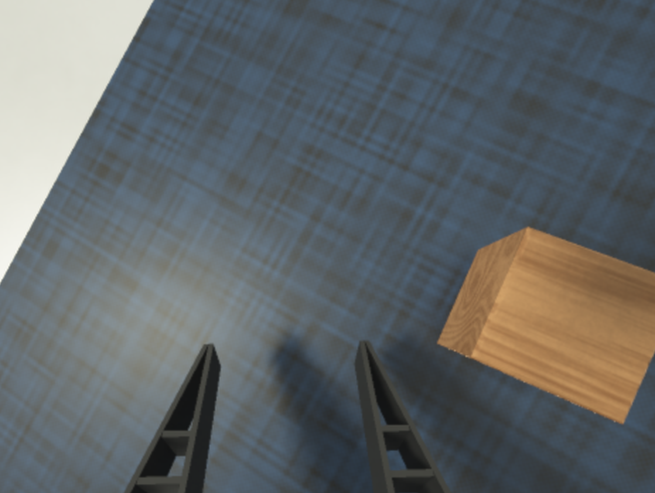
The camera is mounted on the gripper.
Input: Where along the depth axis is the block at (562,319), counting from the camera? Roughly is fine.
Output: 9 cm
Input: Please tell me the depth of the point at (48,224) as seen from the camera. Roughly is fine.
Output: 16 cm
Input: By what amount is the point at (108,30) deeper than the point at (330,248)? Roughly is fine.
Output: 3 cm
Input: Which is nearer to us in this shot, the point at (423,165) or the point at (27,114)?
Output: the point at (423,165)
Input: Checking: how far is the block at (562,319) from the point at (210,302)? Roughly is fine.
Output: 13 cm
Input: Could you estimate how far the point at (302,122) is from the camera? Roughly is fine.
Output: 16 cm
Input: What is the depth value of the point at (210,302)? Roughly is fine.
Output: 14 cm
